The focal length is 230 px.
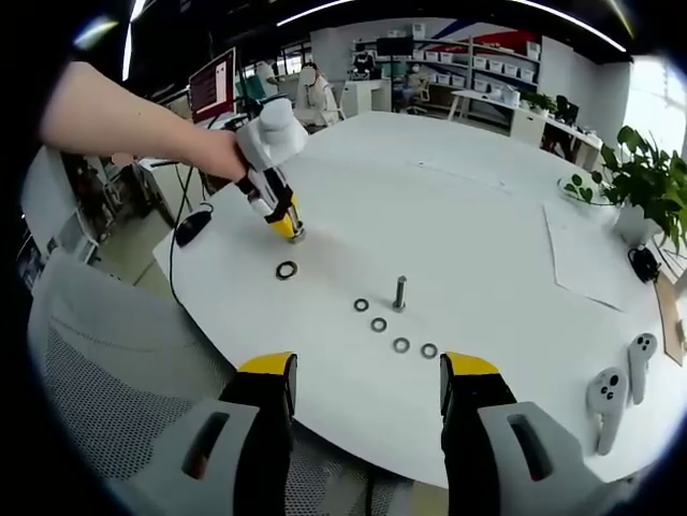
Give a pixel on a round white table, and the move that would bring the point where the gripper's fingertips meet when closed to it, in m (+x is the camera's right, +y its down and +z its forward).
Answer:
(505, 214), offset (0.284, -0.140, 0.260)

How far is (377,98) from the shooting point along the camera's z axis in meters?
3.366

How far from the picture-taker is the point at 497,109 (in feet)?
11.568

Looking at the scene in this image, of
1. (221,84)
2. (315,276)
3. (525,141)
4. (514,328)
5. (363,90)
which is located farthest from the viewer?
(363,90)

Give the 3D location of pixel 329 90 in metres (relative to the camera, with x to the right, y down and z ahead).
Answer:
(-0.325, -1.769, 1.945)

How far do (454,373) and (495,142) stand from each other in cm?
93.8

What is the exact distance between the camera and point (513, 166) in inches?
21.65

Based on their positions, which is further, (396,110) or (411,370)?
(396,110)

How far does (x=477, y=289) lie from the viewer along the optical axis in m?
0.280

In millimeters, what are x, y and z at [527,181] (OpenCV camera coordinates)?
(475, -212, 486)

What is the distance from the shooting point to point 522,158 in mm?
603

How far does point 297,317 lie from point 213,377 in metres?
0.161

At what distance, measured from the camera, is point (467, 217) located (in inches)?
15.13

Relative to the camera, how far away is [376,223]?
0.389m

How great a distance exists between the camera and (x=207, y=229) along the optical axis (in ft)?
1.426

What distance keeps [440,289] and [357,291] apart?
0.110 m

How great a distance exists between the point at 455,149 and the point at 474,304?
558mm

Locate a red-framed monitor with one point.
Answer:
[213,84]

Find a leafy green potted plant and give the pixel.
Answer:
[644, 177]

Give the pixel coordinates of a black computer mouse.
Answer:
(193, 224)

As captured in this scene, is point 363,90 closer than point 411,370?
No
